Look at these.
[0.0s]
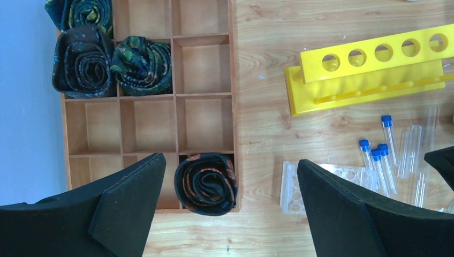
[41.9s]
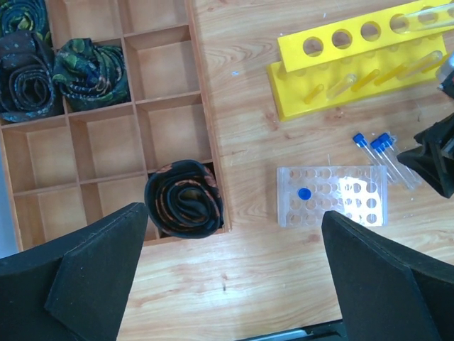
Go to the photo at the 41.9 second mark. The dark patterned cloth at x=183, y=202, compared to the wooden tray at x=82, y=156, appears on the right side in the image.
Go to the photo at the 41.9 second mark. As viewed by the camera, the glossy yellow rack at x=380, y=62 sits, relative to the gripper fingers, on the right.
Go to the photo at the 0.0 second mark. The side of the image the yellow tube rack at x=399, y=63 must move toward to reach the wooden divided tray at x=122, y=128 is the left.
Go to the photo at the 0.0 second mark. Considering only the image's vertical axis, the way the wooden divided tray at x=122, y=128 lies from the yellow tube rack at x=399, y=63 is down.
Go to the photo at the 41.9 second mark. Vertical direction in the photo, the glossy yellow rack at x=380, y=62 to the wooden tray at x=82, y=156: down.
